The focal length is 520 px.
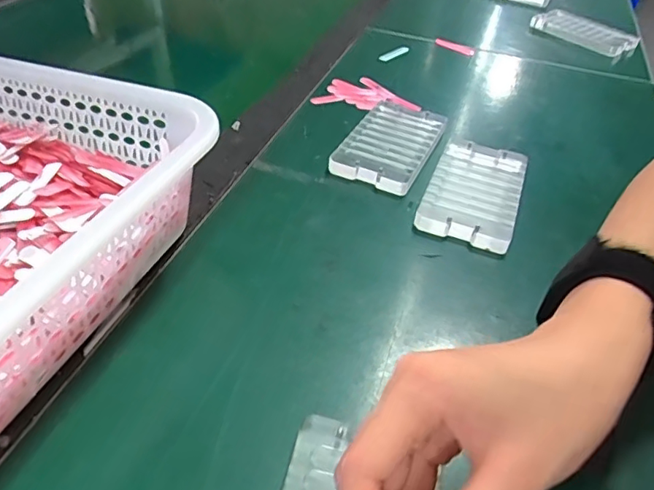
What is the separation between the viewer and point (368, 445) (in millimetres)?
167

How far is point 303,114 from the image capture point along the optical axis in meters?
0.49

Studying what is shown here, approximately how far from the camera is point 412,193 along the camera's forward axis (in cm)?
40.7

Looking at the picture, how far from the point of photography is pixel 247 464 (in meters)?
0.25

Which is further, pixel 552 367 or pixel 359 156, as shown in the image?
pixel 359 156

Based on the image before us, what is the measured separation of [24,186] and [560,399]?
0.32m

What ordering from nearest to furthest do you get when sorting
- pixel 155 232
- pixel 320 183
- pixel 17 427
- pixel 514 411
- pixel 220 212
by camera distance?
pixel 514 411, pixel 17 427, pixel 155 232, pixel 220 212, pixel 320 183

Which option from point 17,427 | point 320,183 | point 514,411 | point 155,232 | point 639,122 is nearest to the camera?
point 514,411

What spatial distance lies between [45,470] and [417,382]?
0.18 metres

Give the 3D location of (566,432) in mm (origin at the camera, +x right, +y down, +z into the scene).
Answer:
(77, 60, 167)

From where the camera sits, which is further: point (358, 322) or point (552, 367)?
point (358, 322)

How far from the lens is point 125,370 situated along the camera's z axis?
27.3 centimetres

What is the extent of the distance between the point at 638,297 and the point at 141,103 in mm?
299

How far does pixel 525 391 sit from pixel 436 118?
341 mm

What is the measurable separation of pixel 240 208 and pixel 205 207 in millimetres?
26

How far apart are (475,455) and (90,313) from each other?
0.20 metres

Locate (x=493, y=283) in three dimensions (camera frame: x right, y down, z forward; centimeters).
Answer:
(10.9, 2.5, 34.1)

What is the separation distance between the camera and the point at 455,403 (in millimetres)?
165

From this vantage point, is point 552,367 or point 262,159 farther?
point 262,159

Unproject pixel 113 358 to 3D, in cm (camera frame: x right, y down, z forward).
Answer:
(-11.4, 6.1, 27.9)

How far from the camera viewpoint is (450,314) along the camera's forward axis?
0.32 m

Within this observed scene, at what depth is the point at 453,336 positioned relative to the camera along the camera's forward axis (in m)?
0.30

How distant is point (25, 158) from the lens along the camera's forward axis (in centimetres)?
34.4
